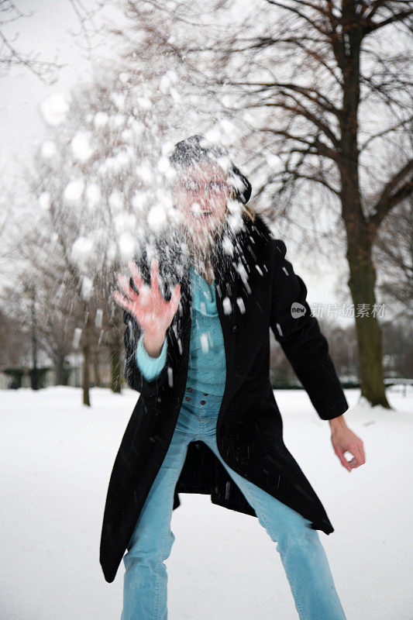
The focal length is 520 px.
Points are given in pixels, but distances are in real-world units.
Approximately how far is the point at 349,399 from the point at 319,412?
638 inches

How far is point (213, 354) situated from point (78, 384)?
37.5m

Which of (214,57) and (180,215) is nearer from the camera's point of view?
(180,215)

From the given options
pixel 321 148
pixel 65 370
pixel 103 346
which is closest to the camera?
pixel 321 148

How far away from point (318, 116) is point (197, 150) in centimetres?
899

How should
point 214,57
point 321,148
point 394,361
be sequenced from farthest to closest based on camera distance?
point 394,361 > point 321,148 > point 214,57

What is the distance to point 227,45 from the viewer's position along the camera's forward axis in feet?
27.6

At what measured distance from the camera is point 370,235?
1061 centimetres

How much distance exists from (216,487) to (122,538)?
0.42 m

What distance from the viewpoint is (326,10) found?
8703mm

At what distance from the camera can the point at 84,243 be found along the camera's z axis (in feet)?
14.3

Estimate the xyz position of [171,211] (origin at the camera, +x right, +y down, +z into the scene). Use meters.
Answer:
(-0.14, -0.40, 2.10)

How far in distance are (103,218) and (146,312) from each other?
259 cm

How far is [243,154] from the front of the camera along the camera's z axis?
9508mm

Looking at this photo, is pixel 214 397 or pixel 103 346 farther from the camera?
pixel 103 346

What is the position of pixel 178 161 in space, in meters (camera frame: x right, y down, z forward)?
(-0.10, -0.55, 1.90)

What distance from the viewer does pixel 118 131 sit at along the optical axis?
4.08m

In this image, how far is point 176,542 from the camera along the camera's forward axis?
3367 mm

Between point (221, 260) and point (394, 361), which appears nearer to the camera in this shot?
point (221, 260)

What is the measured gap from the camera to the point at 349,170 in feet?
31.4

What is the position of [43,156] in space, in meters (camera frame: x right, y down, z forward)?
(-1.15, -1.08, 3.64)

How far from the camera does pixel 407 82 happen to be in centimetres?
821

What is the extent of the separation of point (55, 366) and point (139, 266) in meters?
41.8
